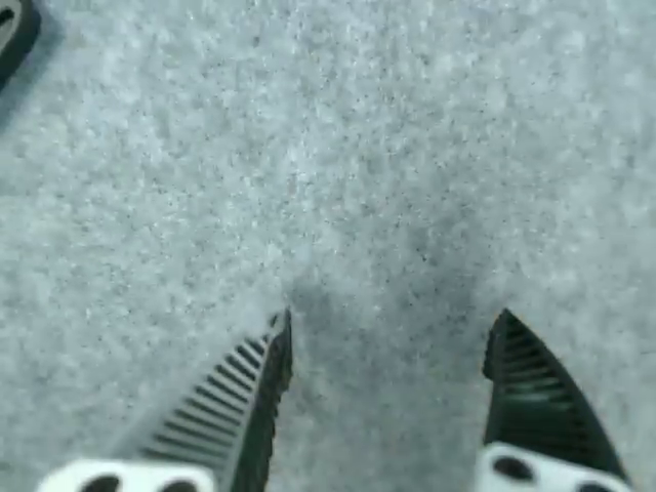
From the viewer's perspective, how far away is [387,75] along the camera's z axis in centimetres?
15.0

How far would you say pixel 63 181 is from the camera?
5.49 inches

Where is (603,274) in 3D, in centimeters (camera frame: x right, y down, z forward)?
(10.9, 1.0, 18.3)

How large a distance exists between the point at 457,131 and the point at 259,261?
0.081 meters

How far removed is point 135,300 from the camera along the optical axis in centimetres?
15.1

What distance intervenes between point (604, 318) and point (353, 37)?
0.482 feet

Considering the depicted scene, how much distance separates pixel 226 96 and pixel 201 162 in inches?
0.85

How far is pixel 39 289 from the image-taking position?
0.145 m

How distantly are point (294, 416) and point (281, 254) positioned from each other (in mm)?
62

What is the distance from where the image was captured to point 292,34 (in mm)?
142

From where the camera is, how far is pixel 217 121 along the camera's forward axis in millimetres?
144

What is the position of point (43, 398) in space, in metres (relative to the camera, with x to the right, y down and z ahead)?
(-0.093, 0.049, 0.152)

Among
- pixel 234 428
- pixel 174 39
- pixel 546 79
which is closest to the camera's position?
pixel 234 428

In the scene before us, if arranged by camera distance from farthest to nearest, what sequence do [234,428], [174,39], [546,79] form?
[546,79] → [174,39] → [234,428]

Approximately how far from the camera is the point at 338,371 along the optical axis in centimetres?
17.1

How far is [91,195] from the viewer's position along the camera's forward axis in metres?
0.142

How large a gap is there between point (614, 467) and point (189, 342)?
125 mm

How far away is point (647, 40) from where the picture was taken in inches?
6.49

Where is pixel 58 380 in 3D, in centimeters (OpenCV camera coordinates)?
(-8.7, 4.3, 15.2)

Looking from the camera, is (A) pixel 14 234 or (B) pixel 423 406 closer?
(A) pixel 14 234

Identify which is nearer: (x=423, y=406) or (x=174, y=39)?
(x=174, y=39)

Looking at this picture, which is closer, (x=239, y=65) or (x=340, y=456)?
(x=239, y=65)

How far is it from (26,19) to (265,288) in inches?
4.03
